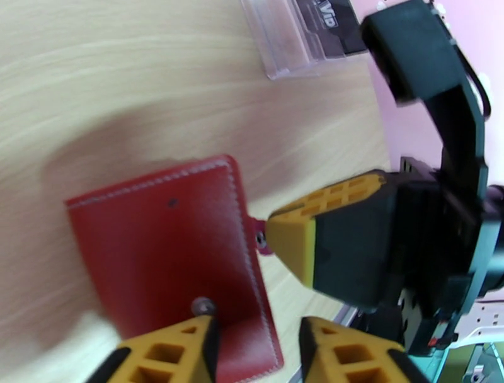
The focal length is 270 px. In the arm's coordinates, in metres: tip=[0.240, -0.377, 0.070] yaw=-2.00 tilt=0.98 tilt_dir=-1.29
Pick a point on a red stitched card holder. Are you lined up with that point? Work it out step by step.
Red stitched card holder: pixel (164, 246)
Where the gripper would land if lowered vertically: (226, 315)
Offset right in the image ≈ -0.023 m
Offset up in the image ≈ 0.030 m
Image right, in the arm's axes = (cos(yaw), sin(yaw)) = (cos(-2.00), sin(-2.00)) = (-0.416, -0.909)
Image up, in the arm's axes = (-sin(yaw), cos(yaw)) = (0.909, -0.416)
Move = offset right × image right + offset up × image up = -0.023 × (-0.416, -0.909) + 0.030 × (0.909, -0.416) = (0.037, 0.008) m
Goal = tip + move = (0.240, -0.377) + (0.037, 0.008) = (0.277, -0.369) m
Distance to move = √(0.037² + 0.008²) = 0.038 m
Lined up (within 0.02 m)? 0.038 ≥ 0.02, so no
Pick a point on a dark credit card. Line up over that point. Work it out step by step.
Dark credit card: pixel (330, 28)
Where the gripper would land if lowered vertically: (226, 315)
Offset right in the image ≈ 0.109 m
Offset up in the image ≈ 0.213 m
Image right, in the arm's axes = (cos(yaw), sin(yaw)) = (cos(-2.00), sin(-2.00)) = (-0.416, -0.909)
Image up, in the arm's axes = (-sin(yaw), cos(yaw)) = (0.909, -0.416)
Move = offset right × image right + offset up × image up = 0.109 × (-0.416, -0.909) + 0.213 × (0.909, -0.416) = (0.148, -0.188) m
Goal = tip + move = (0.240, -0.377) + (0.148, -0.188) = (0.388, -0.565) m
Distance to move = √(0.148² + (-0.188)²) = 0.239 m
Lined up before moving (within 0.02 m)? 0.239 ≥ 0.02, so no
